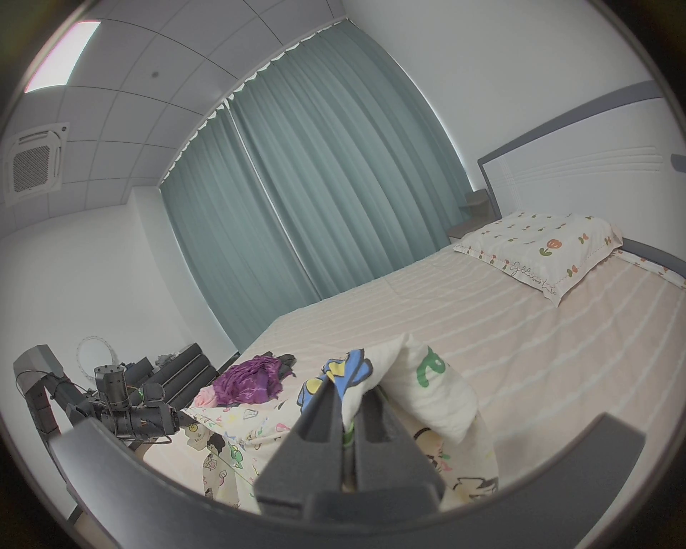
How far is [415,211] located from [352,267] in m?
0.73

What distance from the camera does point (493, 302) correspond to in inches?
18.04

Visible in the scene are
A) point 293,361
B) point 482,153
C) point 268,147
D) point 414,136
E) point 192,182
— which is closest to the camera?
point 293,361

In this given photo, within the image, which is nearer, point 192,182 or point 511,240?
point 511,240

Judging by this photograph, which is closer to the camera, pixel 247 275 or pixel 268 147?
pixel 268 147

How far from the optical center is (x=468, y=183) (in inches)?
48.85

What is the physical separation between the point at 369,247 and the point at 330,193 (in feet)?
1.91

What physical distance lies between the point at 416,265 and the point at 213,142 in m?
2.49

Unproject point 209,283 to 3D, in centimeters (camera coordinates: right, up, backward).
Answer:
(-177.7, -10.9, -213.9)

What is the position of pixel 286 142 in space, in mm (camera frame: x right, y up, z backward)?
(-522, 1224, -1436)

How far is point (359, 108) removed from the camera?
1228 mm

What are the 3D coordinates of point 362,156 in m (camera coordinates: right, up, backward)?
(0.164, 0.974, -1.361)

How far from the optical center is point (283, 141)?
56.61 inches

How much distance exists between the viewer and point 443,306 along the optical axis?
598 millimetres

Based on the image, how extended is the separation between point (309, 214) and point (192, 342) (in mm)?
2234

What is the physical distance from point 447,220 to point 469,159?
54.3 cm

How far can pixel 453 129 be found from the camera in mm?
1025

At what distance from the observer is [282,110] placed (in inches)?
52.86

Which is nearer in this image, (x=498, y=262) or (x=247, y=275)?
(x=498, y=262)

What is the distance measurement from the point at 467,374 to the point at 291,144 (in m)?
1.93

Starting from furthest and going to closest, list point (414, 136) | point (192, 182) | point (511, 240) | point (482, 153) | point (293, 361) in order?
point (192, 182) → point (414, 136) → point (482, 153) → point (293, 361) → point (511, 240)

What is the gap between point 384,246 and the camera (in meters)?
1.55

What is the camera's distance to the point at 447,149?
1.20 meters
